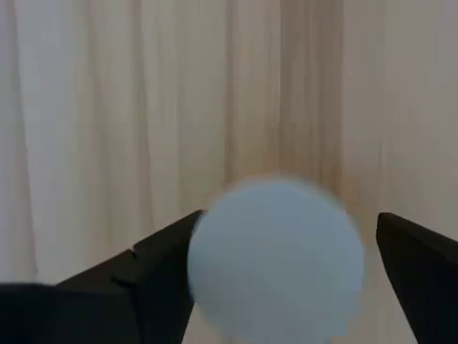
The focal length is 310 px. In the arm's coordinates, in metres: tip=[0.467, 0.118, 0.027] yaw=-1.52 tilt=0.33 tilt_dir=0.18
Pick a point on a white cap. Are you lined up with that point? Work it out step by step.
White cap: pixel (275, 258)
Where the gripper would land: (300, 229)
Offset right in the picture ≈ -0.007 m
Offset up in the picture ≈ 0.000 m
Picture right, in the arm's axes = (cos(yaw), sin(yaw)) = (cos(-1.52), sin(-1.52)) = (0.051, -0.999)
Picture up, in the arm's axes = (-sin(yaw), cos(yaw)) = (0.999, 0.051)
Move = offset right × picture right + offset up × picture up = -0.007 × (0.051, -0.999) + 0.000 × (0.999, 0.051) = (0.000, 0.007) m
Goal = tip + move = (0.467, 0.118) + (0.000, 0.007) = (0.467, 0.125) m
Distance to move = √(0.000² + 0.007²) = 0.007 m
Lined up (within 0.02 m)? 0.007 < 0.02, so yes
